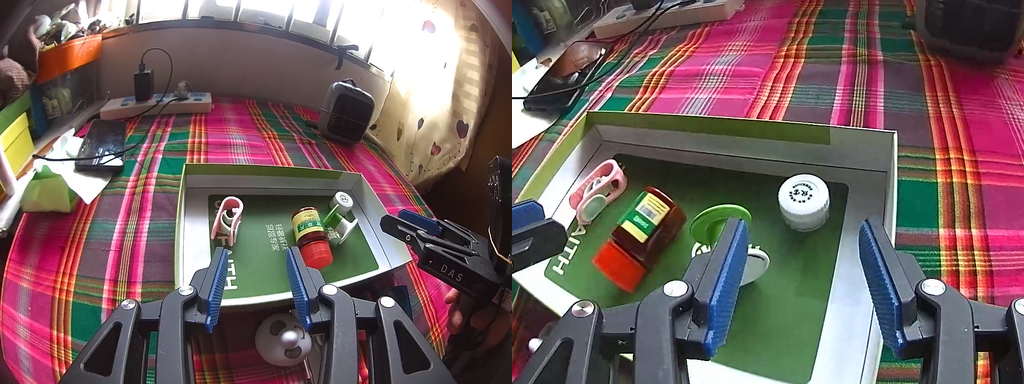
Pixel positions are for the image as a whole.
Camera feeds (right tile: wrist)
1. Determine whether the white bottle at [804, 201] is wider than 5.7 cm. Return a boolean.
false
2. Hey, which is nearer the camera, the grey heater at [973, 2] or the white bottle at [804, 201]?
Of the two, the grey heater at [973, 2] and the white bottle at [804, 201], the one nearest the camera is the white bottle.
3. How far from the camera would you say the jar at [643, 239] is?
The distance from the camera to the jar at [643, 239] is 14.9 cm.
